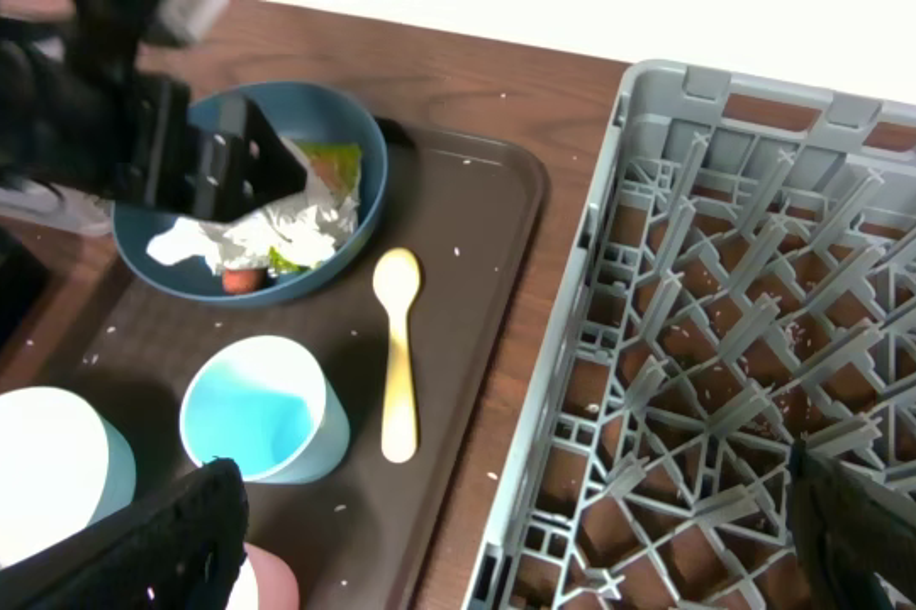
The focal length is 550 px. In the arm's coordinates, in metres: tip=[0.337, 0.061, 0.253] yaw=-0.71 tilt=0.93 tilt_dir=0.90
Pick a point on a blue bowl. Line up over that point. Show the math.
Blue bowl: at (312, 112)
Spot straight below the gripper: (525, 574)
Offset right in the image ~ -0.171 m
Offset up in the image ~ 0.336 m
Image right, in the arm's axes = (cos(yaw), sin(yaw)) = (cos(-0.71), sin(-0.71)) = (0.758, -0.652)
Image up, in the arm's axes = (-sin(yaw), cos(yaw)) = (0.652, 0.758)
Move = offset right * image right + offset up * image up = -0.171 * (0.758, -0.652) + 0.336 * (0.652, 0.758) = (0.089, 0.366) m
Goal = tip + move = (0.337, 0.061) + (0.089, 0.366) = (0.426, 0.427) m
Distance to move = sqrt(0.089**2 + 0.366**2) = 0.377 m
Lined up before the move (within 0.02 m)? 0.377 >= 0.02, so no
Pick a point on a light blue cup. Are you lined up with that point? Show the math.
Light blue cup: at (263, 417)
Spot straight below the gripper: (525, 574)
Offset right in the image ~ -0.155 m
Offset up in the image ~ 0.080 m
Image right, in the arm's axes = (cos(yaw), sin(yaw)) = (cos(-0.71), sin(-0.71)) = (0.758, -0.652)
Image up, in the arm's axes = (-sin(yaw), cos(yaw)) = (0.652, 0.758)
Move = offset right * image right + offset up * image up = -0.155 * (0.758, -0.652) + 0.080 * (0.652, 0.758) = (-0.065, 0.162) m
Goal = tip + move = (0.337, 0.061) + (-0.065, 0.162) = (0.272, 0.223) m
Distance to move = sqrt((-0.065)**2 + 0.162**2) = 0.175 m
Lined up (within 0.02 m)? 0.175 >= 0.02, so no
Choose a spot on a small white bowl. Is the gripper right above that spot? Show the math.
Small white bowl: at (53, 473)
Spot straight below the gripper: (525, 574)
Offset right in the image ~ -0.302 m
Offset up in the image ~ 0.053 m
Image right, in the arm's axes = (cos(yaw), sin(yaw)) = (cos(-0.71), sin(-0.71)) = (0.758, -0.652)
Image up, in the arm's axes = (-sin(yaw), cos(yaw)) = (0.652, 0.758)
Move = offset right * image right + offset up * image up = -0.302 * (0.758, -0.652) + 0.053 * (0.652, 0.758) = (-0.194, 0.237) m
Goal = tip + move = (0.337, 0.061) + (-0.194, 0.237) = (0.143, 0.298) m
Distance to move = sqrt((-0.194)**2 + 0.237**2) = 0.306 m
Lined up (within 0.02 m)? 0.306 >= 0.02, so no
